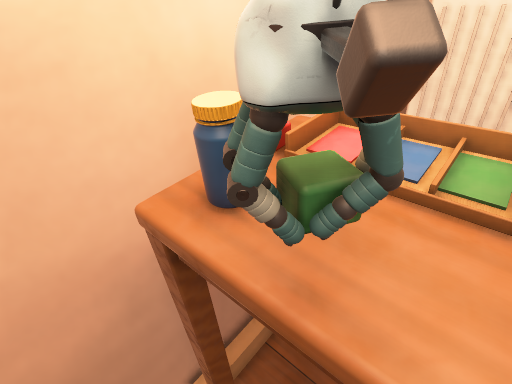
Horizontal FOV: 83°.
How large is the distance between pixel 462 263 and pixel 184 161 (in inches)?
18.21

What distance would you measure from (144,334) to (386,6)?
737mm

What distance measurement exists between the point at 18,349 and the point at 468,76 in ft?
4.972

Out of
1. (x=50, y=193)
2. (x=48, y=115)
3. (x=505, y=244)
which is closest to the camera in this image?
(x=505, y=244)

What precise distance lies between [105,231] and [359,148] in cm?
43.7

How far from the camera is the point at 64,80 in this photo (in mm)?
376

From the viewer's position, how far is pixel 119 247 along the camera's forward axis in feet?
1.713

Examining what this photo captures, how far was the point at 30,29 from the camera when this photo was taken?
335 millimetres

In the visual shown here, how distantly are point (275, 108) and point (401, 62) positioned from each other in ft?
0.233

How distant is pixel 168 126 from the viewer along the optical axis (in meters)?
0.514

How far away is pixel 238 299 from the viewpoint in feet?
0.953

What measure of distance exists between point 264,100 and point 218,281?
22.5 centimetres

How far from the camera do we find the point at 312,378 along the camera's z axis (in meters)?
0.905

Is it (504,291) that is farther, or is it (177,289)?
(177,289)

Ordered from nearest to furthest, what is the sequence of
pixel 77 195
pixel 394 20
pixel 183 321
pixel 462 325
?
pixel 394 20 < pixel 462 325 < pixel 77 195 < pixel 183 321

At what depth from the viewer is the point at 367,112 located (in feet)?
0.270

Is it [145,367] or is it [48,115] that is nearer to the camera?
[48,115]

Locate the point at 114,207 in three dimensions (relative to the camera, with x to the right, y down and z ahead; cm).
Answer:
(-23.8, 2.6, 48.9)

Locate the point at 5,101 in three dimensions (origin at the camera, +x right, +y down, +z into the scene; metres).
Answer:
(-0.294, -0.106, 0.340)

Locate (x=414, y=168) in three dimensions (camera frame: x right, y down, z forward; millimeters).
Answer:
(212, -31, 388)

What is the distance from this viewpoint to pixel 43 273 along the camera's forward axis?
43.8cm

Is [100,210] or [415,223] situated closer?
[415,223]

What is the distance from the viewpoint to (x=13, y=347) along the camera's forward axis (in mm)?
442
